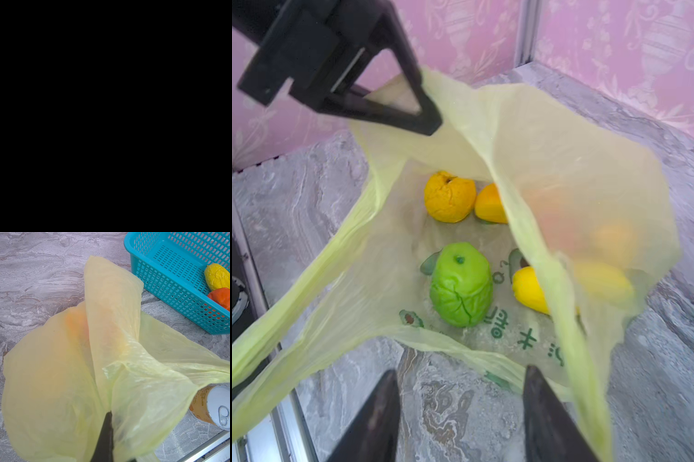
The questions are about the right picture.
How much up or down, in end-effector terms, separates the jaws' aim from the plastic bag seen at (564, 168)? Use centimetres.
0.8 up
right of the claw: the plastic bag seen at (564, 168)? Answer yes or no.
yes
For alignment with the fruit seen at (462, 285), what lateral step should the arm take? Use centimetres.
0.6 right
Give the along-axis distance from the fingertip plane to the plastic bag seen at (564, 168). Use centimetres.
15.8
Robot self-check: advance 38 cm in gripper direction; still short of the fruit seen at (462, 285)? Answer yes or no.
no
